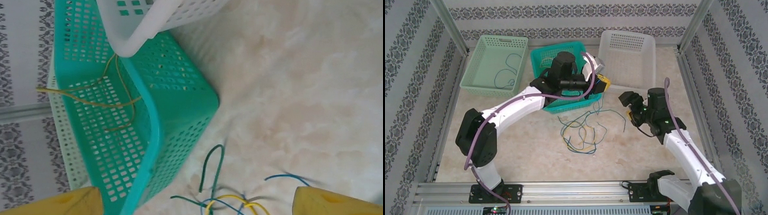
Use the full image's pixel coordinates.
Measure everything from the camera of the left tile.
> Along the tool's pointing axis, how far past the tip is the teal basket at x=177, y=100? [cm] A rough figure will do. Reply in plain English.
Projected onto the approach axis, the distance from the fingertips to the teal basket at x=177, y=100 comes to 15 cm.
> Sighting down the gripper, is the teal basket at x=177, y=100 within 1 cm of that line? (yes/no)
no
